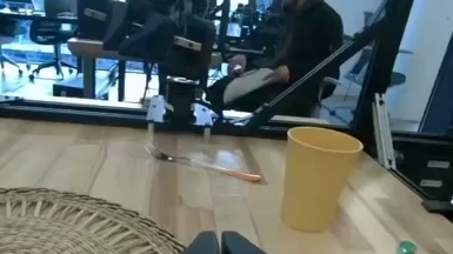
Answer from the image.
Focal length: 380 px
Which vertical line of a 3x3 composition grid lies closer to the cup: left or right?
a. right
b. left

a

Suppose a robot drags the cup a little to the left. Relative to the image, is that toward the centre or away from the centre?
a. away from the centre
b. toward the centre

b

